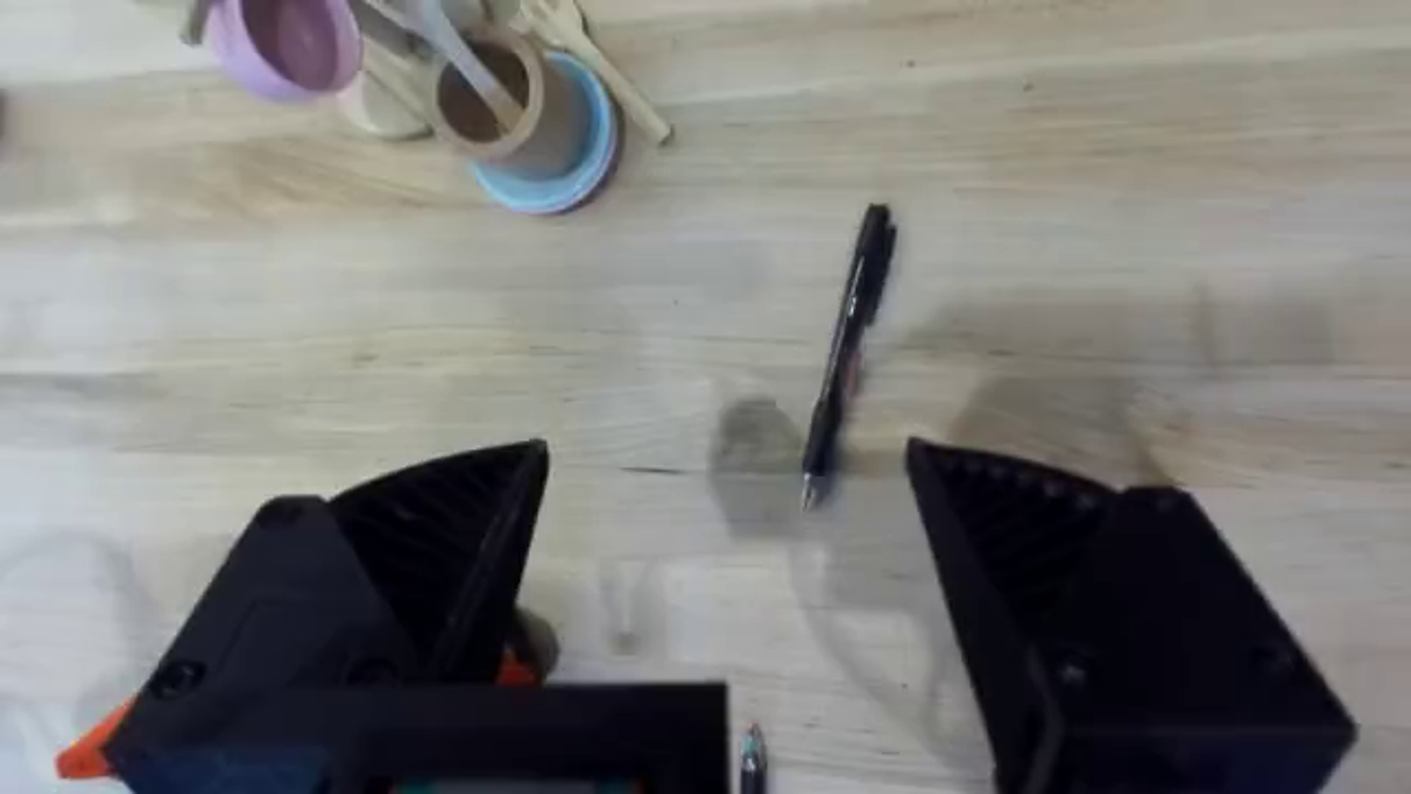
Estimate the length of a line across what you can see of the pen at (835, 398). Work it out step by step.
True span ≈ 14.4 cm
Endpoints: (808, 509), (885, 205)
Apparent span = √((885 − 808)² + (509 − 205)²) = 314 px
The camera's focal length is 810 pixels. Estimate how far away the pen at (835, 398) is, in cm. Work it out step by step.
Distance = focal length × true span / apparent span = 810 × 14.4 / 314 = 37.1 cm
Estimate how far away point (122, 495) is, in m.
0.476
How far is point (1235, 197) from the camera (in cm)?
34.1
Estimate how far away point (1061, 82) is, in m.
0.360
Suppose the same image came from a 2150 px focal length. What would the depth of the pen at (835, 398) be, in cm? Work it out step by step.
Distance = focal length × true span / apparent span = 2150 × 14.4 / 314 = 98.6 cm
